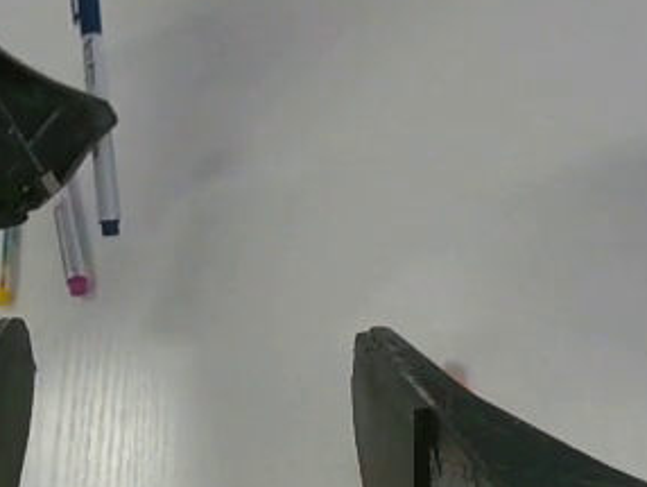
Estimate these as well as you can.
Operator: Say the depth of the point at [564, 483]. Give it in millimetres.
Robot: Its depth is about 83 mm.
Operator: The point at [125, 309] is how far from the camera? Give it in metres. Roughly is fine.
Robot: The camera is 0.44 m from the point at [125, 309].
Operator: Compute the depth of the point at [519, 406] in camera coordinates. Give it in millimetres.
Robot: About 374 mm from the camera.
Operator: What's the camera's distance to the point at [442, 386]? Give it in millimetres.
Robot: About 113 mm.
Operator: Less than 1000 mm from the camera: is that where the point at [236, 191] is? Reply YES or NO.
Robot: YES.
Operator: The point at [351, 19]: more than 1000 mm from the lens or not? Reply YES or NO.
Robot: NO.
